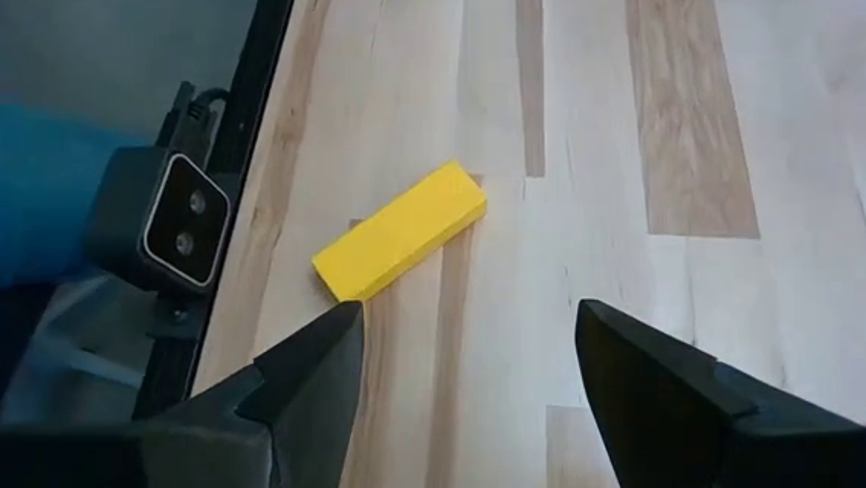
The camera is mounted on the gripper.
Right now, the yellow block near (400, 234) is 9.9 centimeters from the gripper tips.
